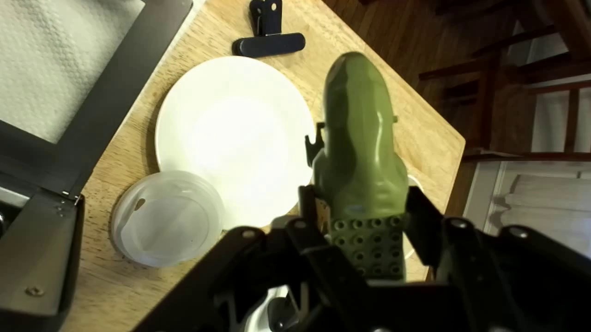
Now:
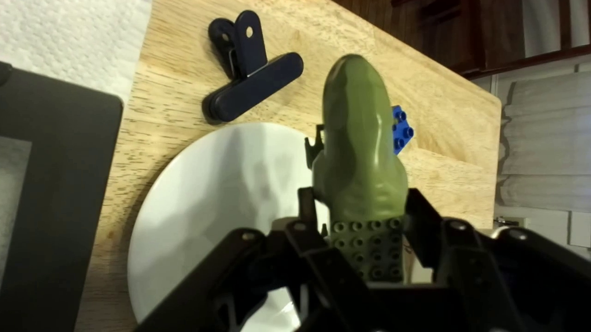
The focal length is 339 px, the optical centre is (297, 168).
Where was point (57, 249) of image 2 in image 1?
[133, 66]
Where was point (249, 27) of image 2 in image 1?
[274, 4]
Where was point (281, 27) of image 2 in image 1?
[297, 19]
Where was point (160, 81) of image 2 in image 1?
[211, 21]
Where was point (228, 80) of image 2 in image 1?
[253, 35]
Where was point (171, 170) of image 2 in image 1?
[202, 67]
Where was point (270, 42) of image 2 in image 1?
[287, 25]
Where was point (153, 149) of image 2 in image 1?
[194, 56]
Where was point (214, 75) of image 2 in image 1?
[245, 30]
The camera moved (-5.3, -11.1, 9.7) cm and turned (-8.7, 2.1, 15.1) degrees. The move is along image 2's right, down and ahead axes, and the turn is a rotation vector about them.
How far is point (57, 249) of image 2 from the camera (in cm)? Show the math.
Same point in image 1: (133, 66)
Lens distortion: small
Corrected for the turn = (133, 66) rotated by (8.7, -2.1, -15.1) degrees = (79, 57)
Parallax in y = 57 - 249 = -192 px
Pixels from centre = 57 - 168 = -111 px
Depth = (focal length × move down - pixels from centre × move ahead) / parallax = (339 × (-11.1) - (-111) × 9.7) / (-192) = (-3762.9 - (-1076.7)) / (-192) = -2686.2 / (-192) = 14.0 cm
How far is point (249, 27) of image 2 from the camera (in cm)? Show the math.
Same point in image 1: (274, 4)
Lens distortion: small
Corrected for the turn = (274, 4) rotated by (8.7, -2.1, -15.1) degrees = (206, -51)
Parallax in y = -51 - 27 = -78 px
Pixels from centre = -51 - 168 = -219 px
Depth = (focal length × move down - pixels from centre × move ahead) / parallax = (339 × (-11.1) - (-219) × 9.7) / (-78) = (-3762.9 - (-2124.3)) / (-78) = -1638.6 / (-78) = 21.0 cm
